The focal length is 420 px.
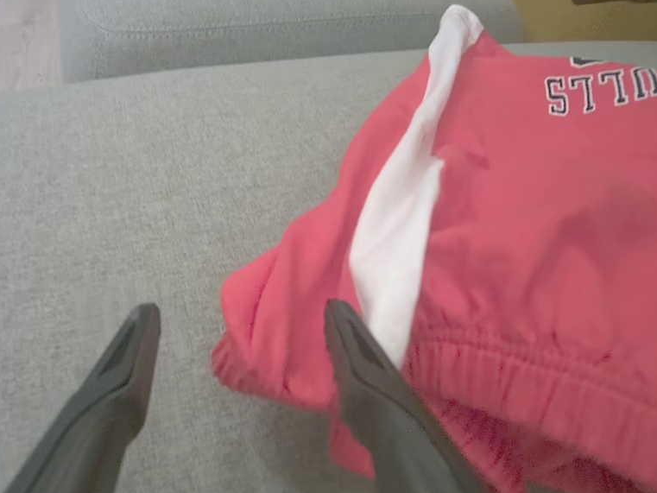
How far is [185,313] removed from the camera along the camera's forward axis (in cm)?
14.4

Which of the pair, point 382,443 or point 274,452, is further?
point 274,452

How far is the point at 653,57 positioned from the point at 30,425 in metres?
0.495

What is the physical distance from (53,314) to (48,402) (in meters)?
0.033

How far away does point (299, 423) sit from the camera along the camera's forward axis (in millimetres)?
127

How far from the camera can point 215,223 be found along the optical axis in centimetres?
17.6

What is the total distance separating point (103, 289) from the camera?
0.144m

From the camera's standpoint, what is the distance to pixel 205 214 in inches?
7.04

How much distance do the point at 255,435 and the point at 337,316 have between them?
54 millimetres

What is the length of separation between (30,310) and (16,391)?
32 millimetres

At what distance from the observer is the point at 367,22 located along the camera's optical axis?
0.490m

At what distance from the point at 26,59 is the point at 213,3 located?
2.741 feet

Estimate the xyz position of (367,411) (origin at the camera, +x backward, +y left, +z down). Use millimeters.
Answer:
(-79, -7, 31)

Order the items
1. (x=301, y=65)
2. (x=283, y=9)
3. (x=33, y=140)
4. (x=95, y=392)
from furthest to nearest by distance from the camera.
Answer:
(x=283, y=9), (x=301, y=65), (x=33, y=140), (x=95, y=392)

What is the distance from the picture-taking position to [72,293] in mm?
141

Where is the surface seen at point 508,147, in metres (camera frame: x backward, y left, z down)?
(-0.210, -0.078, -0.044)

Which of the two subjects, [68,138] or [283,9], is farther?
[283,9]

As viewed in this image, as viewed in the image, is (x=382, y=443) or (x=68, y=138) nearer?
(x=382, y=443)

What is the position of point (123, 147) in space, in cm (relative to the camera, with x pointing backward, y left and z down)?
(-20.6, 10.5, -5.2)

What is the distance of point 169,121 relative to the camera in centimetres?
22.8

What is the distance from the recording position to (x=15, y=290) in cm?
13.7

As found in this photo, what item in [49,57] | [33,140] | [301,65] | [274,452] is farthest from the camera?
[49,57]

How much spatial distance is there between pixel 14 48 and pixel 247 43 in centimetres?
93.5
